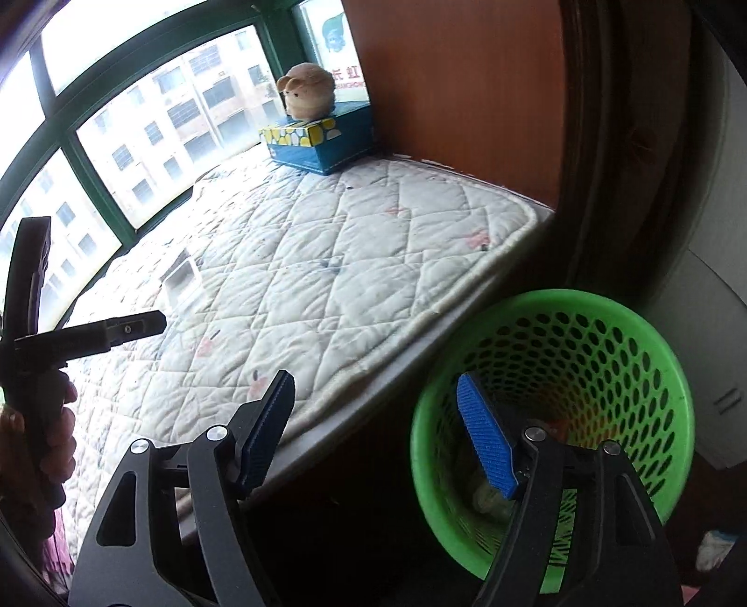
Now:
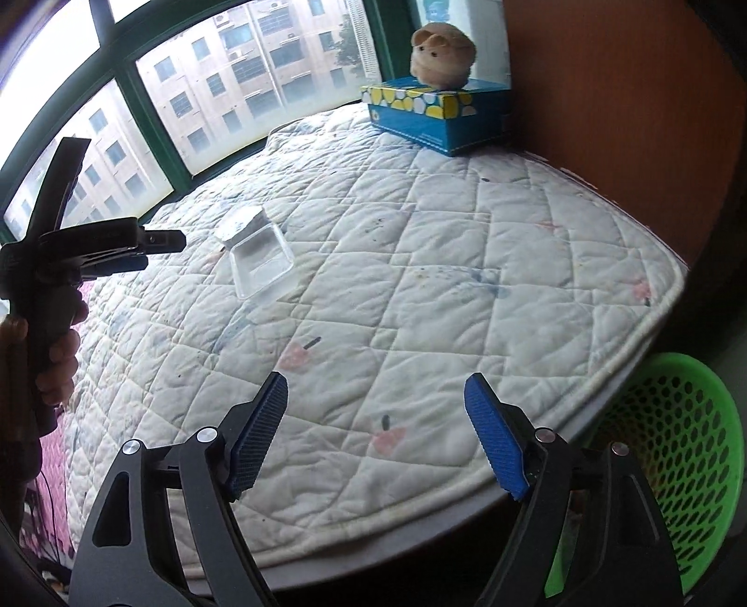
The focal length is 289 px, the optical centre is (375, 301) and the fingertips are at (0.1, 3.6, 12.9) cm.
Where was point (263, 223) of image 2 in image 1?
[184, 259]
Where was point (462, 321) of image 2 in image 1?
[309, 297]
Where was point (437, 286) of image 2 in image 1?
[294, 277]
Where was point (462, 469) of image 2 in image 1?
[307, 401]
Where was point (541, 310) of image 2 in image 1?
[369, 276]
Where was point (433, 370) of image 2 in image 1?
[286, 334]
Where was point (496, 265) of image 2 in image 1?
[341, 252]
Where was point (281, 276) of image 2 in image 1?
[196, 295]
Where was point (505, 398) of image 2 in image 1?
[334, 344]
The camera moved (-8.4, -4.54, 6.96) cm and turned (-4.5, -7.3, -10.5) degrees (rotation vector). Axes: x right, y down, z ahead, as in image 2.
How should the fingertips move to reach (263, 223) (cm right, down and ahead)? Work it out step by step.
Match in image 1: (184, 259)
Lens distortion: too large to triangulate
Estimated depth ≈ 31.5 cm
Right of the camera ≈ -13.4 cm
Down from the camera ≈ -9.2 cm
Offset = (right, down, depth) - fingertips = (-13.4, -9.2, 31.5) - (0.1, 3.6, 12.9) = (-13.5, -12.8, 18.6) cm
Is that point where the fingertips would close? no
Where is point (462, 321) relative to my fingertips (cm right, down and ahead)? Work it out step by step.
Match in image 1: (309, 297)
Lens distortion: small
Corrected for the turn = (309, 297) rotated by (4.5, 7.3, 10.5) degrees = (350, 266)
Parallax in x = 350 - 462 = -112 px
Pixels from centre = 350 - 375 = -25 px
Depth = (focal length * move right - pixels from centre * move ahead) / parallax = (289 * (-8.4) - (-25) * 6.96) / (-112) = (-2427.6 - (-174)) / (-112) = -2253.6 / (-112) = 20.1 cm
Right of the camera ≈ 6.3 cm
Down from the camera ≈ 1.4 cm
Offset = (right, down, depth) - fingertips = (6.3, 1.4, 20.1) - (0.1, 3.6, 12.9) = (6.2, -2.2, 7.2) cm
Is that point where the fingertips would close? no
